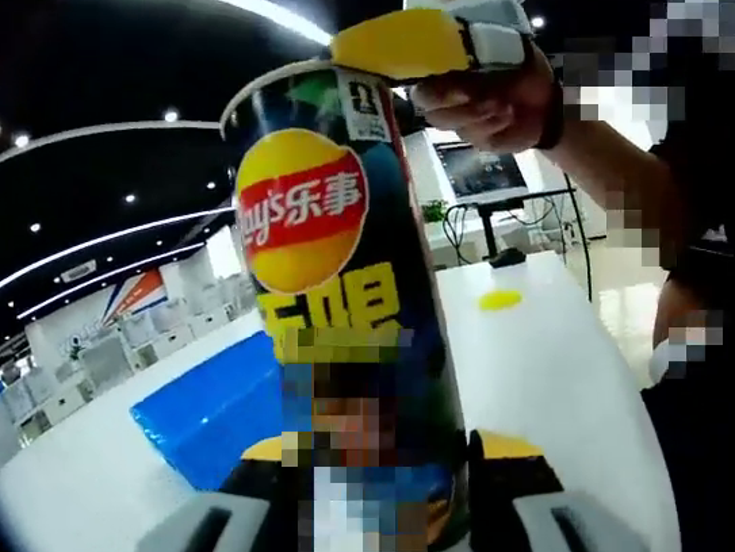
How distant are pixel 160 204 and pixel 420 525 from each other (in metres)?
5.482

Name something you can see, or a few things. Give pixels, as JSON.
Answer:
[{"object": "chip container", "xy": [341, 307]}]

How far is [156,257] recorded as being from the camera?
4.908m

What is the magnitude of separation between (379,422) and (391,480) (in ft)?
0.069

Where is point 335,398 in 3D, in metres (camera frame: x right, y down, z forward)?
(-0.010, 0.034, 0.075)

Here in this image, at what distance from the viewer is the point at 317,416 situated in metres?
0.076

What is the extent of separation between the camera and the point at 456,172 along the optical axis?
91.7 centimetres

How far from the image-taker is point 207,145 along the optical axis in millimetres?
3160

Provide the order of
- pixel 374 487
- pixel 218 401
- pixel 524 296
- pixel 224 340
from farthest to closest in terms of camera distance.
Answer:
pixel 224 340, pixel 524 296, pixel 218 401, pixel 374 487

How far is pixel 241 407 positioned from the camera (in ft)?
0.585

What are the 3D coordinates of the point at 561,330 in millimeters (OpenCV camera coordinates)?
(214, 58, 260)

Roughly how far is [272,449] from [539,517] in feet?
0.296

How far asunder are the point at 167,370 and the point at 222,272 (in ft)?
18.091

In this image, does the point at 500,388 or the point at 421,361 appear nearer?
the point at 421,361

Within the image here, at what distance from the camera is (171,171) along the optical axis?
3215 mm

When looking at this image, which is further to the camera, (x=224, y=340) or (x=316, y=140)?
(x=224, y=340)

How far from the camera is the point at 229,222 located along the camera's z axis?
5516 mm

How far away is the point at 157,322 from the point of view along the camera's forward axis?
1853 millimetres
